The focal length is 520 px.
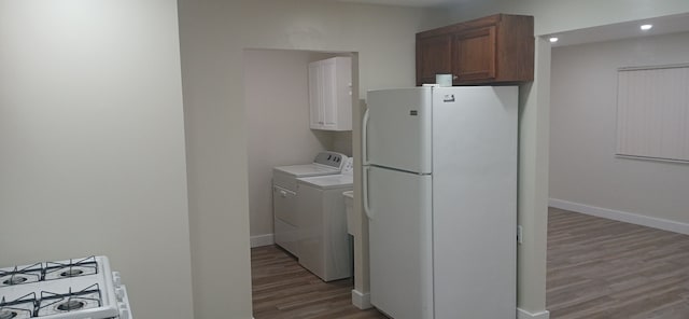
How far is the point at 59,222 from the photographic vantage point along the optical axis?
8.40ft

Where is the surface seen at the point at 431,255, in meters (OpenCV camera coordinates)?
(0.54, 0.60, 3.28)

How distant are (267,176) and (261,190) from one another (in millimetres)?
173

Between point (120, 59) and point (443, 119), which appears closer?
point (120, 59)

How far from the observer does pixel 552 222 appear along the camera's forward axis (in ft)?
22.4

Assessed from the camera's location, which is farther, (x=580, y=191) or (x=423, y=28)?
(x=580, y=191)

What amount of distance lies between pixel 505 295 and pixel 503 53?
162cm

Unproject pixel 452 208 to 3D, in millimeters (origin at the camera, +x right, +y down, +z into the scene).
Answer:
(683, 309, 3305)

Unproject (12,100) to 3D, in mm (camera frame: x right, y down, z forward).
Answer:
(-1542, -272, 2432)

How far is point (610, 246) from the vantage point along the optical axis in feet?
18.7

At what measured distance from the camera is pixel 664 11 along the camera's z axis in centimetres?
265

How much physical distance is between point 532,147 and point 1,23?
3.04 metres

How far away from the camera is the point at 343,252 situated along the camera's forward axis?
4793mm

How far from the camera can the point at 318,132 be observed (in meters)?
6.11

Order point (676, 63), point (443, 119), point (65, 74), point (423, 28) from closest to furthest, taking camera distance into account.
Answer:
point (65, 74), point (443, 119), point (423, 28), point (676, 63)

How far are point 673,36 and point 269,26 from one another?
16.1ft

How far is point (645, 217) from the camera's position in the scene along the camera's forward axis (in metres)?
6.48

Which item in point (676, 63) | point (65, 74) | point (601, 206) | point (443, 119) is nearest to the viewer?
point (65, 74)

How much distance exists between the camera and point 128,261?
2719 millimetres

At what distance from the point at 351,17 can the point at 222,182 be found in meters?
1.50

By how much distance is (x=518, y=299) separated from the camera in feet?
12.1

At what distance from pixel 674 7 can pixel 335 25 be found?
6.78ft

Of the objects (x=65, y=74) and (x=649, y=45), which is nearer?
(x=65, y=74)
